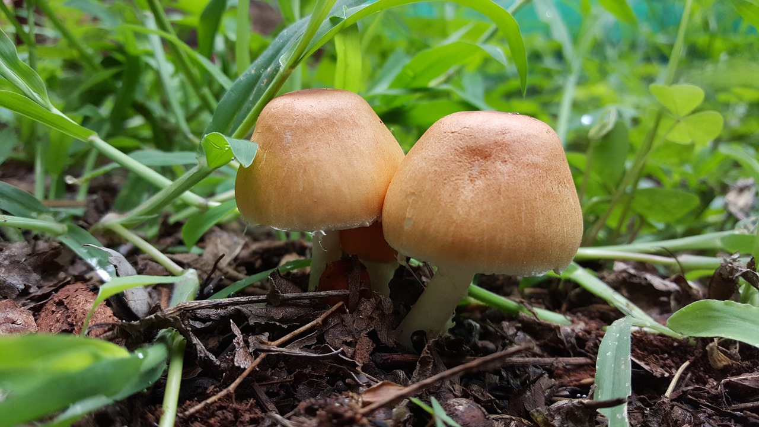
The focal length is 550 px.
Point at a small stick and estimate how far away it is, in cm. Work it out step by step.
Position in the image: (442, 376)
Edges: (358, 411), (530, 346)
Apparent size = sqrt((530 - 358)^2 + (411 - 346)^2) = 184 px
Physical size ≈ 2.6 cm
Distance from the camera = focal length * physical size / apparent size = 550 * 2.6 / 184 = 7.8 cm
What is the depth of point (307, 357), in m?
0.093
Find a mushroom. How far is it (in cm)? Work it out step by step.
Position in the image: (480, 207)
Edges: (398, 337), (549, 127)
Apparent size = sqrt((549 - 398)^2 + (337 - 127)^2) = 259 px
Physical size ≈ 4.2 cm
Distance from the camera = focal length * physical size / apparent size = 550 * 4.2 / 259 = 8.9 cm
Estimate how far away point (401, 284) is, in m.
0.122
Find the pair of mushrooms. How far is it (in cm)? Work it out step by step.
Position in the image: (414, 195)
Edges: (241, 171), (581, 226)
Apparent size = sqrt((581 - 241)^2 + (226 - 171)^2) = 344 px
Physical size ≈ 5.9 cm
Distance from the camera = focal length * physical size / apparent size = 550 * 5.9 / 344 = 9.4 cm
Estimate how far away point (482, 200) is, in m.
0.088
